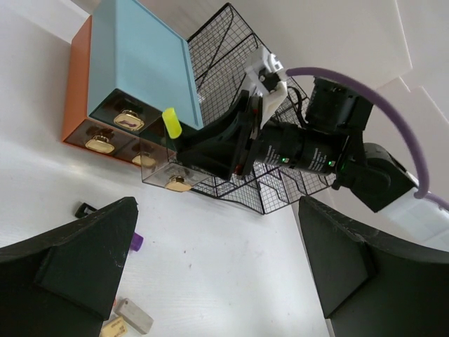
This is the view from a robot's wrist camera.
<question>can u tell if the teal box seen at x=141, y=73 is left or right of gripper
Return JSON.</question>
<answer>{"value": "left"}</answer>
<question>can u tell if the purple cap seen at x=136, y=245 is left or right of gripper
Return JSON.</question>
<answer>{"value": "left"}</answer>
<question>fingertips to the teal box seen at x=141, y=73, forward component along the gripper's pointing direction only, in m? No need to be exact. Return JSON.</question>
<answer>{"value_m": 0.27}</answer>
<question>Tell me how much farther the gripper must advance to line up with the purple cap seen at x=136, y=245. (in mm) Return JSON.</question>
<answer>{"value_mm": 94}</answer>
